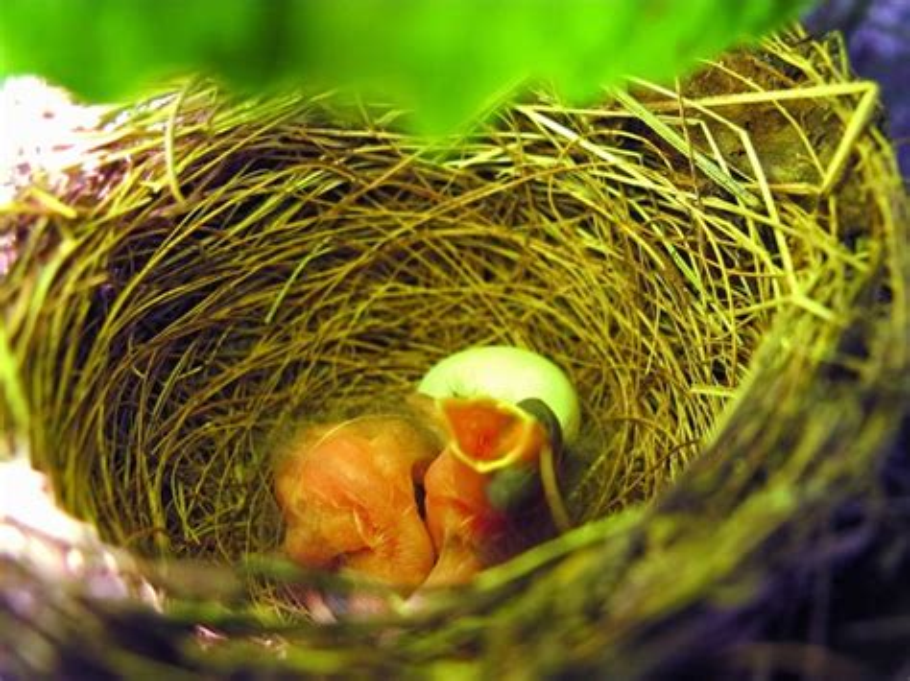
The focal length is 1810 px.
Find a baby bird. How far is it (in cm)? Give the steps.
Position in the image: (407, 492)
Edges: (287, 524), (544, 446)
Size in the image = sqrt((544 - 287)^2 + (524 - 446)^2) = 269 px
True size ≈ 3.6 cm
Depth = focal length * true size / size in the image = 1810 * 3.6 / 269 = 24.2 cm
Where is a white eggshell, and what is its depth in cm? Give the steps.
Position in the image: (505, 380)
Edges: (432, 367), (576, 396)
Size in the image = sqrt((576 - 432)^2 + (396 - 367)^2) = 147 px
True size ≈ 2.0 cm
Depth = focal length * true size / size in the image = 1810 * 2.0 / 147 = 24.6 cm
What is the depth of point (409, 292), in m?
0.26
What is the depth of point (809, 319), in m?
0.20
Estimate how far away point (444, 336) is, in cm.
26.8
